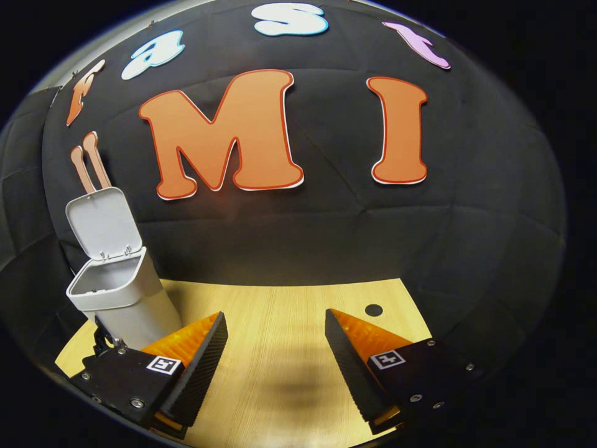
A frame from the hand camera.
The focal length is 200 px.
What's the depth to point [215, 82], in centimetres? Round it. 29cm
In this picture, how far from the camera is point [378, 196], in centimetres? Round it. 45cm
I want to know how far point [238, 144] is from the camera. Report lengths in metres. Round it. 0.37m
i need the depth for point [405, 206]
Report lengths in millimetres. 468mm
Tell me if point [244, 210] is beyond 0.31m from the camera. Yep
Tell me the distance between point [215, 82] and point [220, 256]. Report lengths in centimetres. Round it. 51cm
